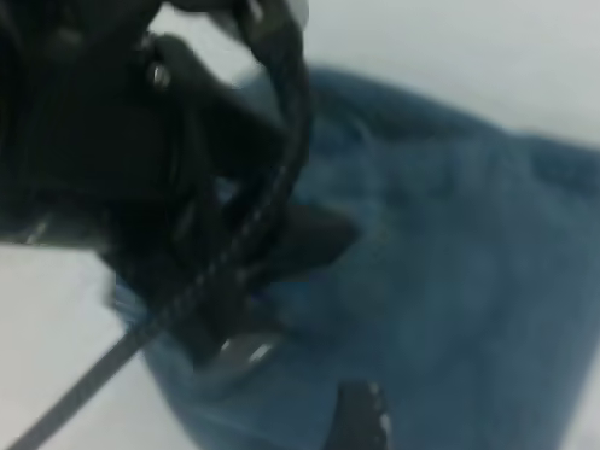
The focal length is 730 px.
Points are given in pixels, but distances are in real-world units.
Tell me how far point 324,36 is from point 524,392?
0.782 ft

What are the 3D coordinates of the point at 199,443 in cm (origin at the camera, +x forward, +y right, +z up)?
(39.7, -5.4, -11.8)

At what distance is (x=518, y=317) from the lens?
1.098 ft

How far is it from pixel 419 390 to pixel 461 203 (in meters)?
0.093

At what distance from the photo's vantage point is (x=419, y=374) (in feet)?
1.127

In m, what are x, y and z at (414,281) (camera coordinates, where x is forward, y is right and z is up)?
(0.357, 0.056, -0.028)

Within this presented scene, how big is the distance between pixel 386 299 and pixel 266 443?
3.83 inches

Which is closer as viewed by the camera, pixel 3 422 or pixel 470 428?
pixel 470 428

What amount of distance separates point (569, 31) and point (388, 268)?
15.7cm

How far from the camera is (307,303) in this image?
37.5 centimetres

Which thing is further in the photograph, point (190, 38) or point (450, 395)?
point (190, 38)

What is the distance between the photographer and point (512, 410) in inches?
12.91

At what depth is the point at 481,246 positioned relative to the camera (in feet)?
1.147

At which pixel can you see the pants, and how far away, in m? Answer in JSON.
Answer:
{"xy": [490, 261], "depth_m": 0.346}

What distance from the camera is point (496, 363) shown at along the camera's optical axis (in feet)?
1.093

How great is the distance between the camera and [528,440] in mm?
325

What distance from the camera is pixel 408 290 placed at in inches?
14.06
